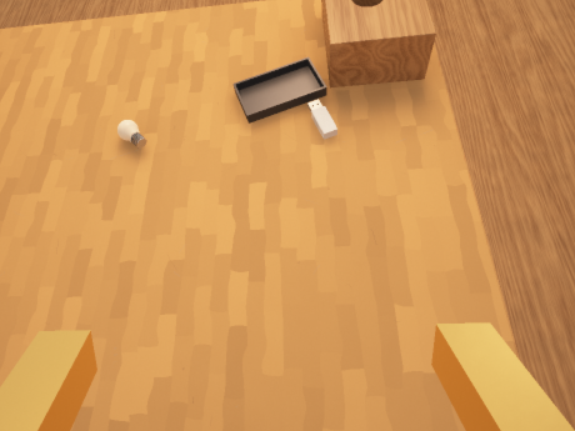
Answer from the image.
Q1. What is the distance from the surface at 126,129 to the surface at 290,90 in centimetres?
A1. 17.0 centimetres

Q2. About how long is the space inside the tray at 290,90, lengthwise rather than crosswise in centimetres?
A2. 8.0 centimetres

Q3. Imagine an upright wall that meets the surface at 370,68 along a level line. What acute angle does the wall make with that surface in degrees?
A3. 0 deg

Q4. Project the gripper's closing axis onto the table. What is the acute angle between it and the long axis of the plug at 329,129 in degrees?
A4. 72 deg

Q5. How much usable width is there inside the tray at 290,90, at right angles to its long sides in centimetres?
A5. 4.3 centimetres

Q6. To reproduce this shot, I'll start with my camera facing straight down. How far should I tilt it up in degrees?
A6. 27 deg

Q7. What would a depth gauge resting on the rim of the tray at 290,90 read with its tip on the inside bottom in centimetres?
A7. 1.0 centimetres

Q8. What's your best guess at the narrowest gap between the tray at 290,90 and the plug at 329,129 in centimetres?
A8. 0.6 centimetres

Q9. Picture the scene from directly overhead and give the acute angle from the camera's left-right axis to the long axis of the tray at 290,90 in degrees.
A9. 21 deg

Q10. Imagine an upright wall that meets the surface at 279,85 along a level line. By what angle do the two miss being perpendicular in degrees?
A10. 0 deg

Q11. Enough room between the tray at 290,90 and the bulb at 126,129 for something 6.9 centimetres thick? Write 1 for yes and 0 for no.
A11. 1

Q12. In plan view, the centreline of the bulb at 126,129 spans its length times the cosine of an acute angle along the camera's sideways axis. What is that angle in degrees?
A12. 45 deg

